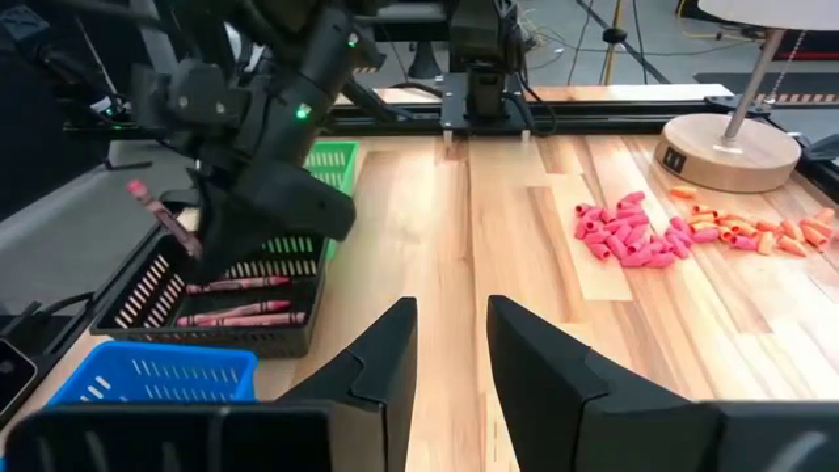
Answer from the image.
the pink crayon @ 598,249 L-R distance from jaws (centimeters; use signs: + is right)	+16
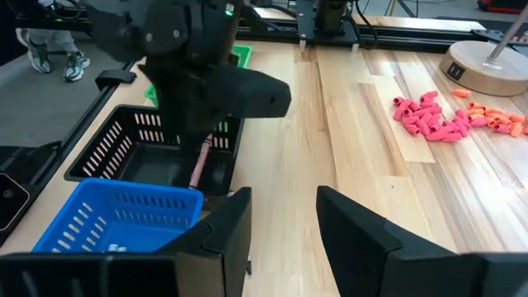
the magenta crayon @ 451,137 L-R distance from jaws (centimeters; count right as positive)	+25
